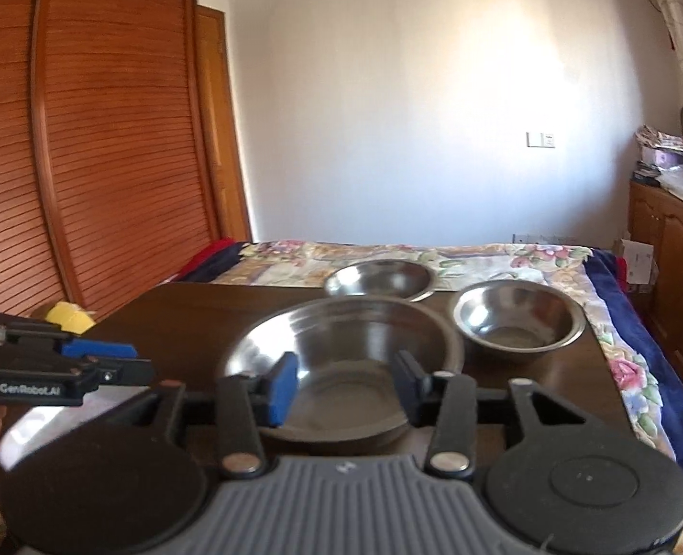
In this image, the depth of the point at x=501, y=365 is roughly 29.5 cm.
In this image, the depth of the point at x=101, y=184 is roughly 89.7 cm.
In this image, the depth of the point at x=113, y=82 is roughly 85.7 cm.
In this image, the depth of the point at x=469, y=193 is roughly 193.5 cm.
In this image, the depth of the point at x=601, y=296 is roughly 86.0 cm.
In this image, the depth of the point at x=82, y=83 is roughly 74.7 cm.
